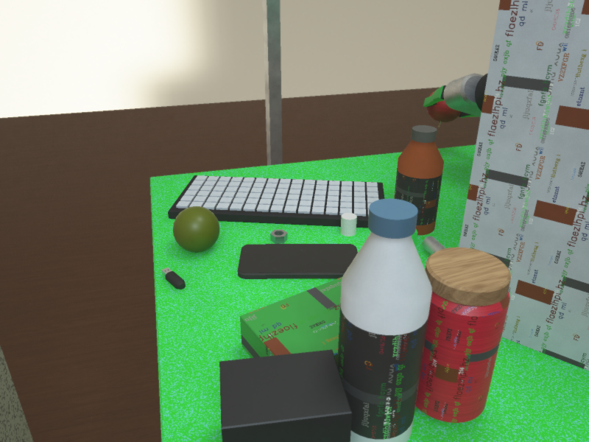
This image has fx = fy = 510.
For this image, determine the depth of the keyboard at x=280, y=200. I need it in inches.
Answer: 28.8
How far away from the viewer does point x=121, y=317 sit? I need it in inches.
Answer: 80.0
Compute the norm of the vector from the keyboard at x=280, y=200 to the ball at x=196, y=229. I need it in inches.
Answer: 6.5
